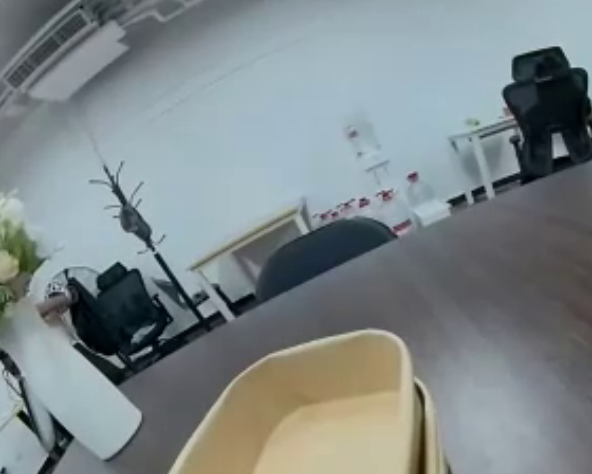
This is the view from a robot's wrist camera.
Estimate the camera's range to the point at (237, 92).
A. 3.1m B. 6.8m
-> A
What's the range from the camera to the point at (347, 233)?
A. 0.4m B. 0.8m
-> B
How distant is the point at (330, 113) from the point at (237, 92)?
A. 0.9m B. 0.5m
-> A
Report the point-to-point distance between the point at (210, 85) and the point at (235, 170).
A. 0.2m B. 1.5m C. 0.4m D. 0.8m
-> D
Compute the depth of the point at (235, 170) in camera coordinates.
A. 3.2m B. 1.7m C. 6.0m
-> A
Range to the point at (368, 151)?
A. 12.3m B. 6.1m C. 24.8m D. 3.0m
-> D
